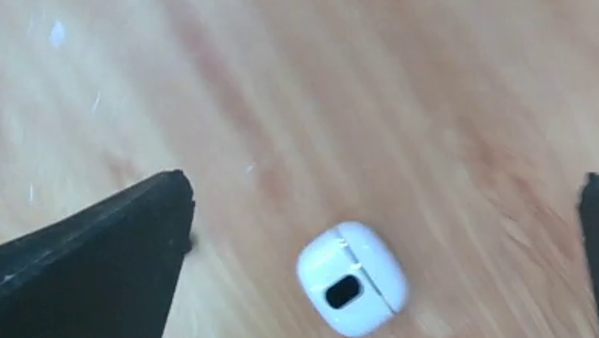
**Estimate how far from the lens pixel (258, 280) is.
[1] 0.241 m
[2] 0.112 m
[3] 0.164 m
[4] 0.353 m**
4

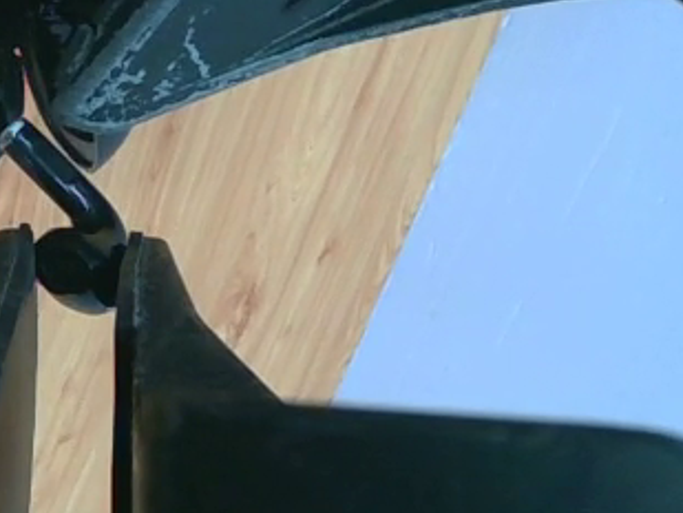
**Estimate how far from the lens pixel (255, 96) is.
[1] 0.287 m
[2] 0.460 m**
2

